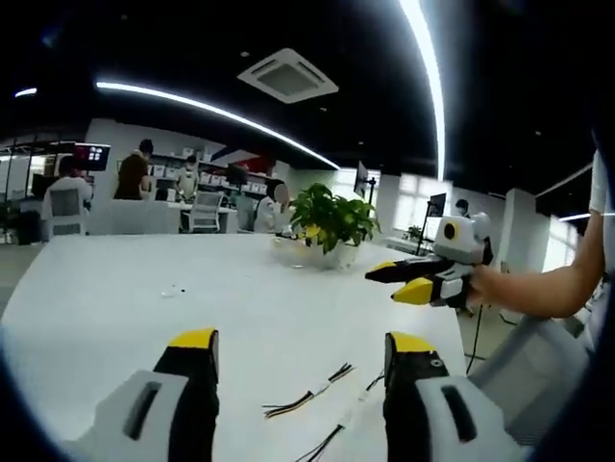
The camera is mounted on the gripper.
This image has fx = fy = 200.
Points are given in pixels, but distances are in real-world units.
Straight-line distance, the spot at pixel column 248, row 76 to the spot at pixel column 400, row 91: seven feet.
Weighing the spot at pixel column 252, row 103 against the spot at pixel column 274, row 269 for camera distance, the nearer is the spot at pixel column 274, row 269.
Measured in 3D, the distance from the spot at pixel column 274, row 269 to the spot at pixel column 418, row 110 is ten feet.
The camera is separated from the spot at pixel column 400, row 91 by six feet.
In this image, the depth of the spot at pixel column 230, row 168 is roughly thirteen feet.
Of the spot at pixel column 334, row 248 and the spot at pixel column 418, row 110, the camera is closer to the spot at pixel column 334, row 248.
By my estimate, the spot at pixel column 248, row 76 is six feet from the camera.
